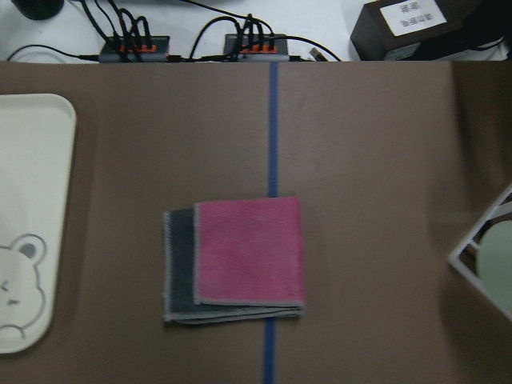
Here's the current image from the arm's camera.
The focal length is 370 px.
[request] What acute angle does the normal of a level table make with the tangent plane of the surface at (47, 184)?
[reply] ~90 deg
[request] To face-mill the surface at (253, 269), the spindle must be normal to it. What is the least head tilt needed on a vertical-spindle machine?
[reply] ~9 deg
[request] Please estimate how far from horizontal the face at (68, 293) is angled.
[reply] ~0 deg
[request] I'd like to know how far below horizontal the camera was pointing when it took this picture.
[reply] ~75 deg
